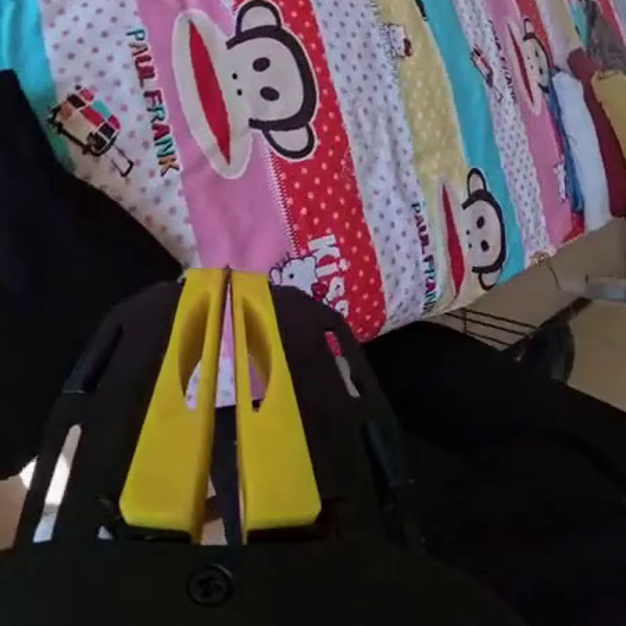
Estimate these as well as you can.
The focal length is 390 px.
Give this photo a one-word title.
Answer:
Monkeys
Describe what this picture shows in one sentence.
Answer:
A bed is covered with a colourful striped sheet printed with dots and cartoon monkeys, with some cloth items lying at its far end.
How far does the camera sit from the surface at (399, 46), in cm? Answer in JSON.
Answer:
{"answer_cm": 48.4}
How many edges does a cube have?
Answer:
A cube has 12 edges.
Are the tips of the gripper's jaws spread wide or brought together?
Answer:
Brought together
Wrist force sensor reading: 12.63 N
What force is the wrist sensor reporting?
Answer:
The wrist sensor is reporting a force of 12.63 N.
